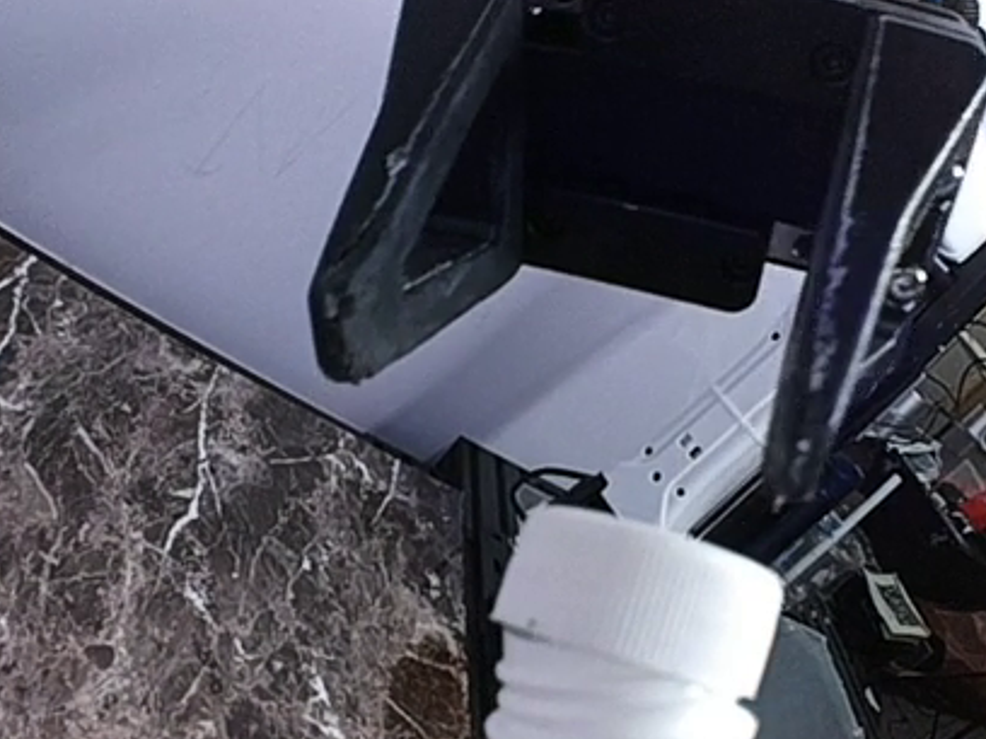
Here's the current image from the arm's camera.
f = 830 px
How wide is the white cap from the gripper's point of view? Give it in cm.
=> 1.1
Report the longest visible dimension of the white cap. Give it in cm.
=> 2.5
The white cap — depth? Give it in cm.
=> 6.8
